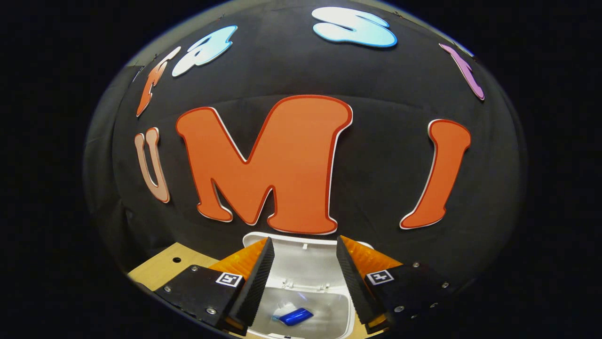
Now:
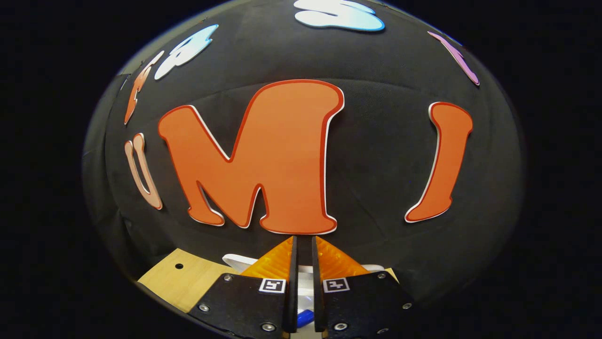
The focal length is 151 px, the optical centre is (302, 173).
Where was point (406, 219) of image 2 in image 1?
[401, 226]
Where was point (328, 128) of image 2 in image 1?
[337, 141]
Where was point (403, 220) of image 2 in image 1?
[398, 226]
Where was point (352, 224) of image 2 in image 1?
[351, 228]
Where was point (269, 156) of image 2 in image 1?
[283, 161]
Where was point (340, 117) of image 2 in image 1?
[348, 131]
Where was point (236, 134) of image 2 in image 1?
[255, 139]
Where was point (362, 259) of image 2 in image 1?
hidden
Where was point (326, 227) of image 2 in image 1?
[327, 228]
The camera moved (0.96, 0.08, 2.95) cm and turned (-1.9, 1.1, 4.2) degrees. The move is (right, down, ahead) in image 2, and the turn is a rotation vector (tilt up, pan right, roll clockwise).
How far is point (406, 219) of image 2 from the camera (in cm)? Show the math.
In image 1: (401, 226)
Lens distortion: too large to triangulate
Depth ≈ 24.9 cm
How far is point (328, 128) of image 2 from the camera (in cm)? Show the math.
In image 1: (337, 141)
Lens distortion: too large to triangulate
Depth ≈ 19.1 cm
